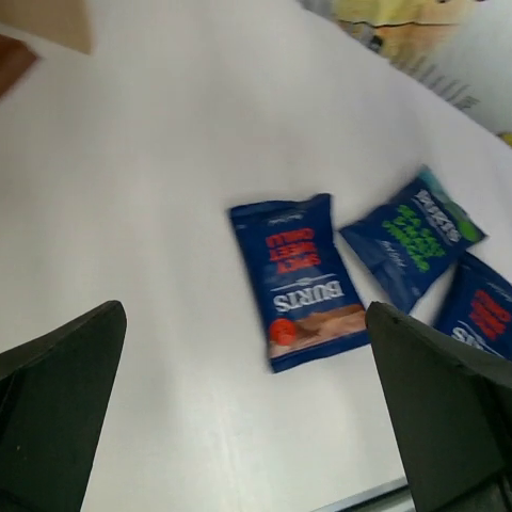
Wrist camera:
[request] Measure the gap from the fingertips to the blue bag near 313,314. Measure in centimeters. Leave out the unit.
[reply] 33.8
